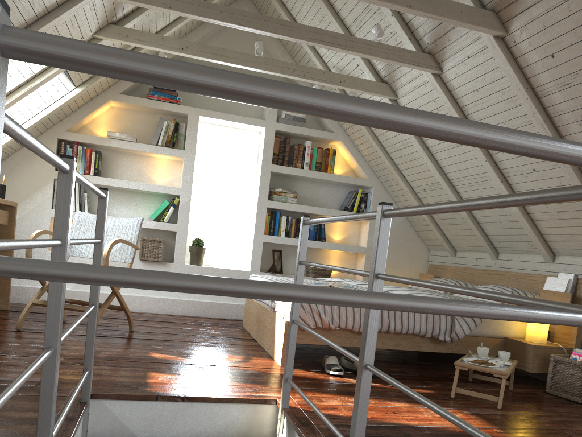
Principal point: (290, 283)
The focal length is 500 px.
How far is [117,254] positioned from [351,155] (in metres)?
2.48

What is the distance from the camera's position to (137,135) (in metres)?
4.50

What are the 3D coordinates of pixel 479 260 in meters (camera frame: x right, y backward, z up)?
(1.62, -4.29, 0.19)

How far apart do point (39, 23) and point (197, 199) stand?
2.30 m

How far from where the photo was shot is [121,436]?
2100mm

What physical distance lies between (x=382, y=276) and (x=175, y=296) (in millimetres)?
3437

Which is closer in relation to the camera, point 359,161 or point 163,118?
point 163,118

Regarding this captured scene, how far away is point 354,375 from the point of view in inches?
114

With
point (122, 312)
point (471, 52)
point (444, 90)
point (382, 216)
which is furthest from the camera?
point (122, 312)

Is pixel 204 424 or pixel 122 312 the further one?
pixel 122 312

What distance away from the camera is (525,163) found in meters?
3.07

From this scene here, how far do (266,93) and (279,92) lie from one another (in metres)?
0.01

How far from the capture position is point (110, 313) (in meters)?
4.12

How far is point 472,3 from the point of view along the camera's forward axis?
8.24ft

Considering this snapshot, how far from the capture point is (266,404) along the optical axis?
224 centimetres

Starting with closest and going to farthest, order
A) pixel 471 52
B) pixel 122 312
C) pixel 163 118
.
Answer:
pixel 471 52 < pixel 122 312 < pixel 163 118

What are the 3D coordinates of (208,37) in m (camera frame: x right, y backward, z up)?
(-0.75, -4.52, 2.23)

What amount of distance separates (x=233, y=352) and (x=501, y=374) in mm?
1549

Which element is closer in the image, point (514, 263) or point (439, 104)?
point (439, 104)

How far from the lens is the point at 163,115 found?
4.54 metres

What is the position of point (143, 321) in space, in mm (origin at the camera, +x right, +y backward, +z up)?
(-1161, -3935, -296)

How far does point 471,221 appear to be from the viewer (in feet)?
13.1

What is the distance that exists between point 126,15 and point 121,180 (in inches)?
56.8
